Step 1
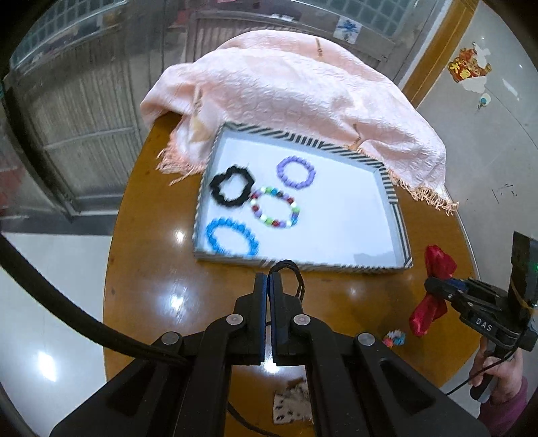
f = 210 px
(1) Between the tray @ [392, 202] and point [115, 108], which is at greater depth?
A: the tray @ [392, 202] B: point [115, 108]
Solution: B: point [115, 108]
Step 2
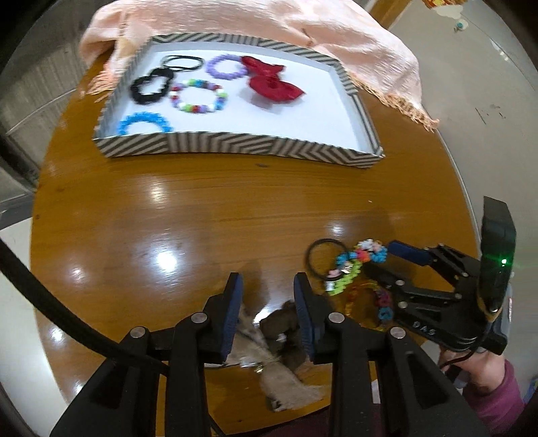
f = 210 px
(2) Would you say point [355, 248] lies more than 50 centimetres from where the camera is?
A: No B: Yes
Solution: A: No
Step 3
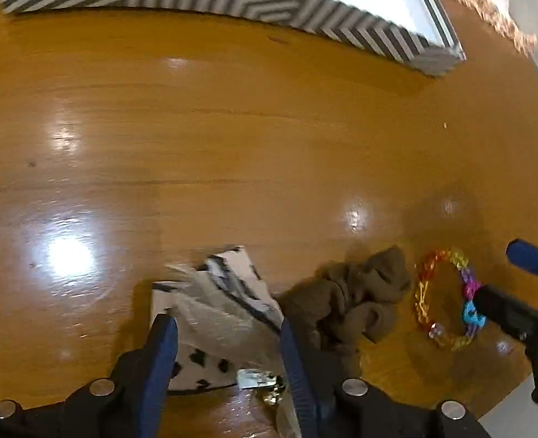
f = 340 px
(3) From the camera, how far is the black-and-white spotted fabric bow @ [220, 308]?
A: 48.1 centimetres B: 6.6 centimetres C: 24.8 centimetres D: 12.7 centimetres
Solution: D: 12.7 centimetres
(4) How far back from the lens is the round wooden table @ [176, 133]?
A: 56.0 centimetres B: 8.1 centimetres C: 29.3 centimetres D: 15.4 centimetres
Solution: D: 15.4 centimetres
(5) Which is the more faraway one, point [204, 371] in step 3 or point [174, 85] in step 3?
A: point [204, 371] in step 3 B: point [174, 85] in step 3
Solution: B: point [174, 85] in step 3
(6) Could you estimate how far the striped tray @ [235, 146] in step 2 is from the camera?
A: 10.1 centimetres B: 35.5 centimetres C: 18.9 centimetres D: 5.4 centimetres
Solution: C: 18.9 centimetres
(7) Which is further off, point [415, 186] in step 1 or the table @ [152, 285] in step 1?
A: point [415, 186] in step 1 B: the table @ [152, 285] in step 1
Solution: A: point [415, 186] in step 1
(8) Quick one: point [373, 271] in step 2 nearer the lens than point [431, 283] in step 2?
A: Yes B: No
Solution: A: Yes
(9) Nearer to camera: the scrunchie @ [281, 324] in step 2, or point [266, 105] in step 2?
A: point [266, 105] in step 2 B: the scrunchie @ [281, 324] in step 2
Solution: B: the scrunchie @ [281, 324] in step 2
